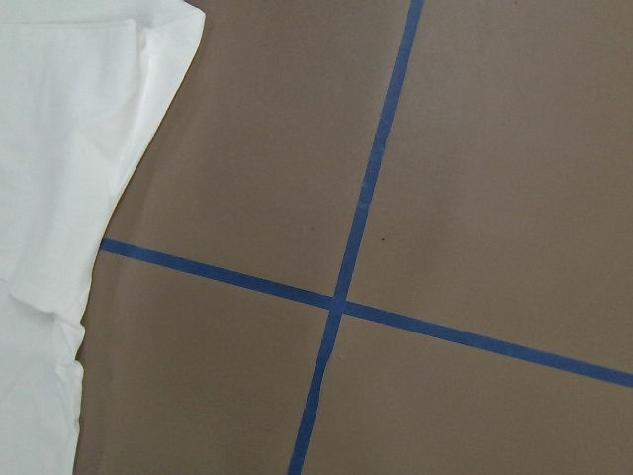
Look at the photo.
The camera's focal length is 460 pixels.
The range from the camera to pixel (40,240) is 34 cm.
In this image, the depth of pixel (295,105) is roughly 36 cm.
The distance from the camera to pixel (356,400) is 34 cm.
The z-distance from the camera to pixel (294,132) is 36 cm.
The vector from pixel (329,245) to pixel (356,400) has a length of 12 cm.
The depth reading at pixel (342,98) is 36 cm.
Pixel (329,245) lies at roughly 35 cm from the camera.
